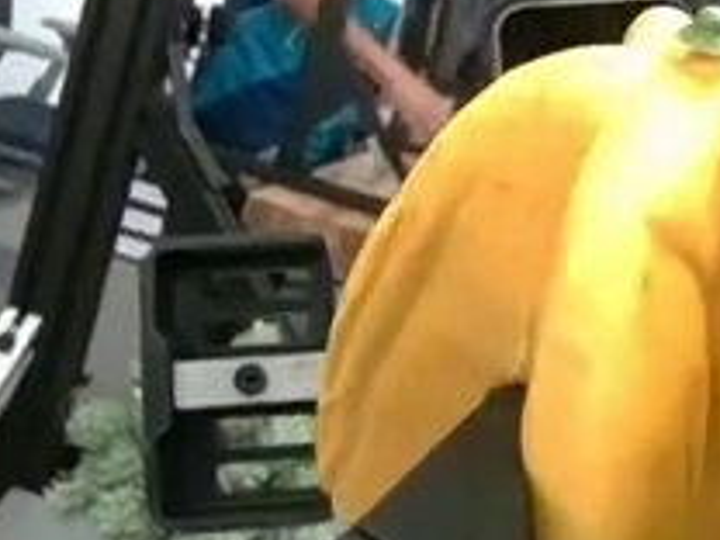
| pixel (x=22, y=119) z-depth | 2.92 meters |
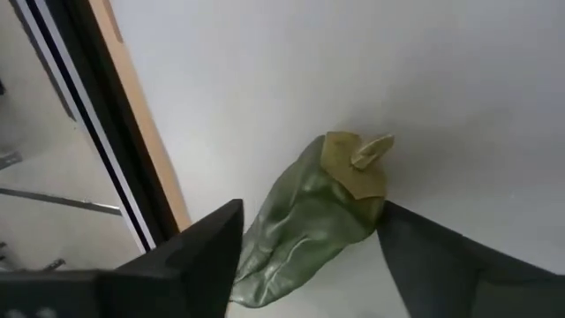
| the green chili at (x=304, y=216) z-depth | 0.10 meters |
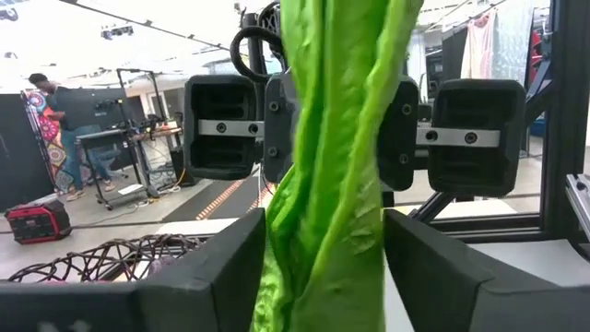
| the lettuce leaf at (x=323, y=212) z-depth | 0.09 meters |
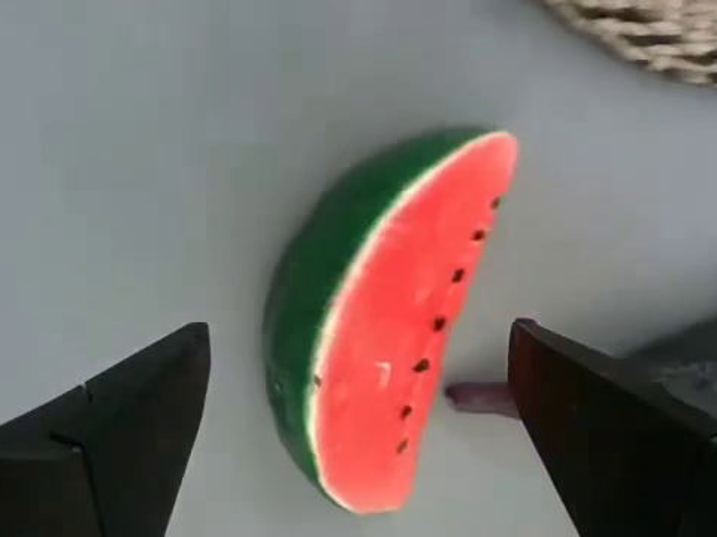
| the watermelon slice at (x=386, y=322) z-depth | 0.15 meters |
